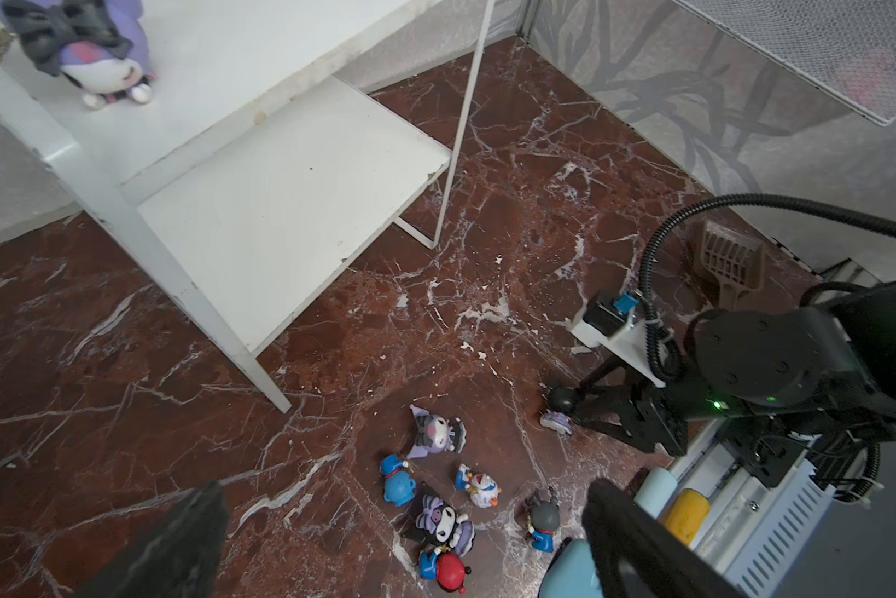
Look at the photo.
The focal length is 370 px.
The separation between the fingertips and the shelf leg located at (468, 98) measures 34 centimetres.
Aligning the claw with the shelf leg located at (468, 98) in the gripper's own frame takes 6 centimetres right and 8 centimetres up.
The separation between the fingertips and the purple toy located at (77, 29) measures 17 centimetres.
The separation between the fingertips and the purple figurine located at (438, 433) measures 32 centimetres.
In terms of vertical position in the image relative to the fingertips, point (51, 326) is further up.
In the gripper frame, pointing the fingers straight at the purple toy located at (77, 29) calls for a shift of 11 centimetres left and 11 centimetres up.
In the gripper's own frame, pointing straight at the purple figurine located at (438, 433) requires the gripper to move down.
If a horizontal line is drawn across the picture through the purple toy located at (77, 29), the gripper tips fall below it.
